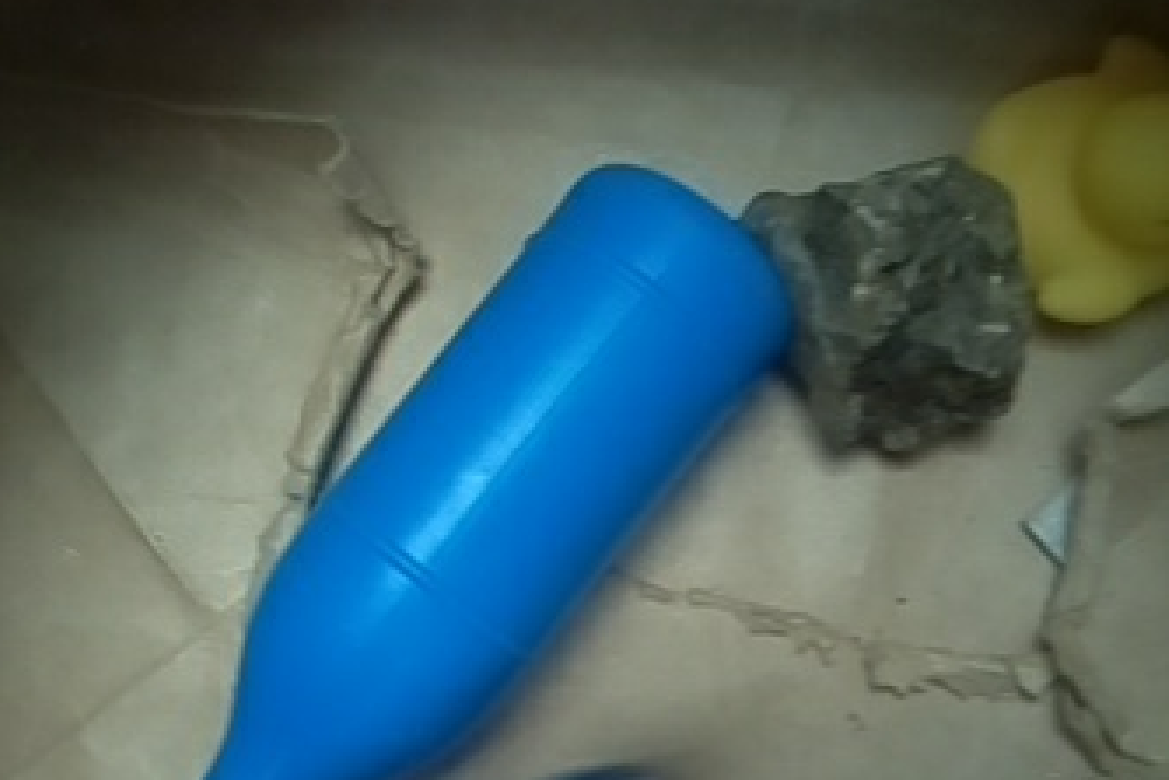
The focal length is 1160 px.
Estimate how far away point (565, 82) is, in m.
0.157
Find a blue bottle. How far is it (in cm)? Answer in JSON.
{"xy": [502, 484], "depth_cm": 13.1}
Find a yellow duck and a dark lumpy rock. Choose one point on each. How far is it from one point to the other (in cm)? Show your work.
Yellow duck: at (1121, 180), depth ≈ 13.1 cm
Dark lumpy rock: at (911, 302), depth ≈ 13.2 cm
Offset across the image ≈ 3.0 cm
Depth offset = 13.2 − 13.1 = 0.1 cm
Straight-line distance = √(offset across the image² + depth offset²) = √(3.0² + 0.1²) = 3.0 cm
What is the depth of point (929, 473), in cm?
15.5
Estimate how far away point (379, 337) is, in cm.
15.8
